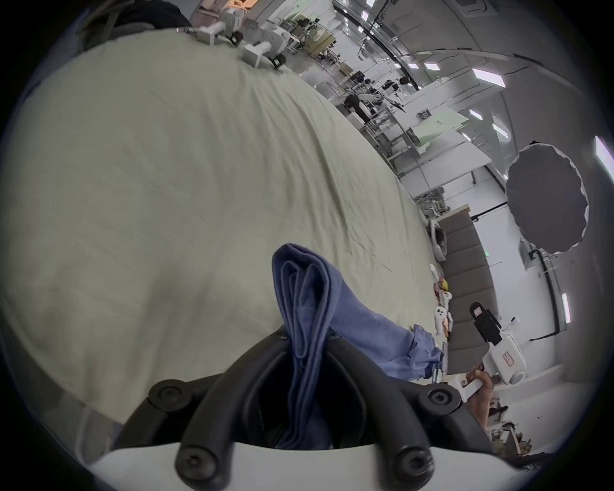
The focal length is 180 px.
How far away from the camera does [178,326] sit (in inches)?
5.05

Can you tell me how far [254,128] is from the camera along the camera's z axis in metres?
0.283

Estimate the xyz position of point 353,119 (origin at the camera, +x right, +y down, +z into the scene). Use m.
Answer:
(0.848, -2.310, 2.700)

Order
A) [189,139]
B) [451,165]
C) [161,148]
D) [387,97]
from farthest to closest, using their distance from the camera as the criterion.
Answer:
[387,97] > [451,165] > [189,139] > [161,148]

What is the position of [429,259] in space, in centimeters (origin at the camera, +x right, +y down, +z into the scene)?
(66.7, 6.9, 85.0)

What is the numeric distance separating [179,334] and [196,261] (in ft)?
0.243

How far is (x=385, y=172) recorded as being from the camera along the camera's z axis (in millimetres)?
817

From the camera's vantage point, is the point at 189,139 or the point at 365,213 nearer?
the point at 189,139

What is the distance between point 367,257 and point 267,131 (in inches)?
13.13

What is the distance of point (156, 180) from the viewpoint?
0.149 metres

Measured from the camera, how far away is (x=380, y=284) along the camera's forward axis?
1.268 ft

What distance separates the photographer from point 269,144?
294mm

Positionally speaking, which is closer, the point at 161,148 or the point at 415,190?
the point at 161,148

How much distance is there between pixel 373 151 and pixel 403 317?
0.826m

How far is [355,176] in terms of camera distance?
0.504 m

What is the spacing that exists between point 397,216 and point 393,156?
3.648 m

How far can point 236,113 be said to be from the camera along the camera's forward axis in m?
0.264

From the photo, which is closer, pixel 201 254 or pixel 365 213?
pixel 201 254

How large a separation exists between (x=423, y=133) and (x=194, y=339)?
451.3 cm

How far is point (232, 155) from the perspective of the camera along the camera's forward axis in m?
0.230

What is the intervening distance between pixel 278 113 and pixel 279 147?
0.140 meters

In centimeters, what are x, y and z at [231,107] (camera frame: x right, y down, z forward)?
(-14.3, -26.4, 26.0)

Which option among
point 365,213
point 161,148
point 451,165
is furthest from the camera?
point 451,165
